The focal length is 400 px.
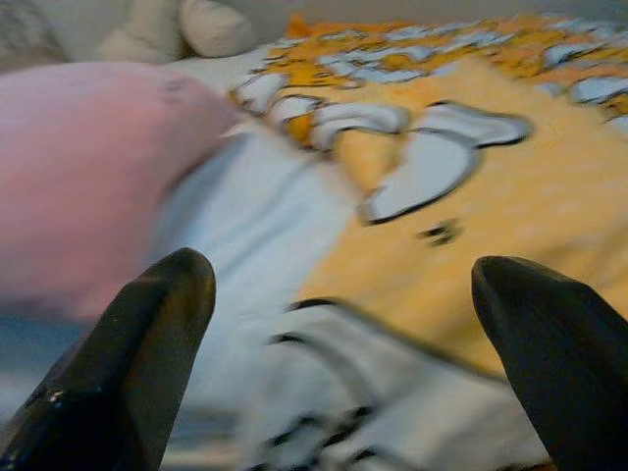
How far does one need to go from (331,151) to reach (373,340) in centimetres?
22.5

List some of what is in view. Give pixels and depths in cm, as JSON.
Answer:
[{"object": "blanket", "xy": [491, 217], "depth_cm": 24.7}]

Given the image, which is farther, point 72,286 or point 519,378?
point 72,286

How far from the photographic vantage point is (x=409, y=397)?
213mm

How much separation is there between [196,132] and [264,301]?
0.771ft

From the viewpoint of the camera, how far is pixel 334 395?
0.224m

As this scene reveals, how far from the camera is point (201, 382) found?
254mm

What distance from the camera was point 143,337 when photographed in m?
0.064

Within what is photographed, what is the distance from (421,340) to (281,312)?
0.095 m

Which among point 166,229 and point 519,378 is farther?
point 166,229

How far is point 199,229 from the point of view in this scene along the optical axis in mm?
361

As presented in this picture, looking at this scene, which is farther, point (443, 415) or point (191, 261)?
point (443, 415)

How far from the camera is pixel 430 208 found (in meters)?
0.269

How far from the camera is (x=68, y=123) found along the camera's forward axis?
30.8 cm

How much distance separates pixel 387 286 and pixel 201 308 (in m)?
0.162

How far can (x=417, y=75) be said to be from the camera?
2.393 feet

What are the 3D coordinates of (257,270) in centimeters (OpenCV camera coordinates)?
(-4.3, 3.0, 30.2)

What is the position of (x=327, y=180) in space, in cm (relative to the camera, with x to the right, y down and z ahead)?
(1.3, -5.2, 39.9)
